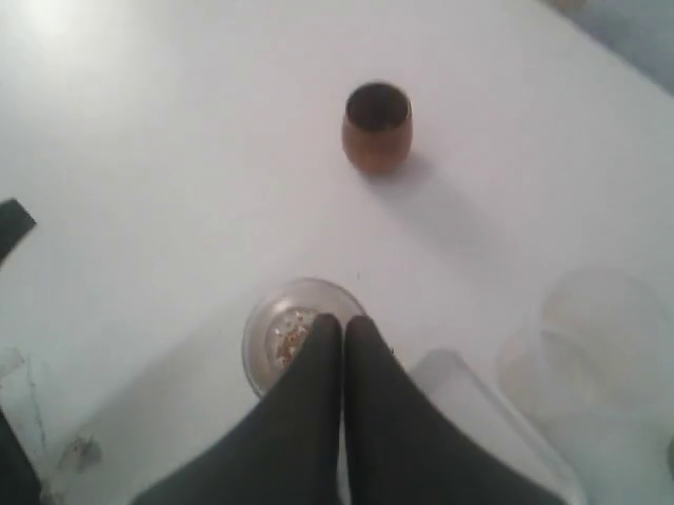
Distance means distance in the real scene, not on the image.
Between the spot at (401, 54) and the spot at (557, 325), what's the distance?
0.371 m
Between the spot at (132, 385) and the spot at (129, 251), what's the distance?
0.136 m
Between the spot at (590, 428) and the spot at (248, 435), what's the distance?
0.479 m
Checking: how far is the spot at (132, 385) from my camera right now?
0.482 m
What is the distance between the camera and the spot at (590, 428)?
0.461 m
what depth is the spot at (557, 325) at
0.486 m
